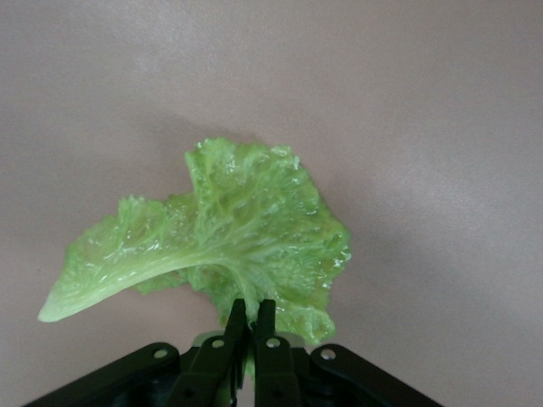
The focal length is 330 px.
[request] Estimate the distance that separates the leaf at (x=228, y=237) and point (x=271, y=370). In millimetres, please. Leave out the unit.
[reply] 64
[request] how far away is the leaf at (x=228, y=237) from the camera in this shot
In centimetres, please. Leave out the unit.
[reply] 14.7
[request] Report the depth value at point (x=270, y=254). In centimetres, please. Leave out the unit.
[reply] 15.4
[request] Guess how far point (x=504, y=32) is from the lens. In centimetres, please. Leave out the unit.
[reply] 18.5
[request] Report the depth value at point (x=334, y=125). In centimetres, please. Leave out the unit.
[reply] 19.3
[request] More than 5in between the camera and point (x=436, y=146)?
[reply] Yes.
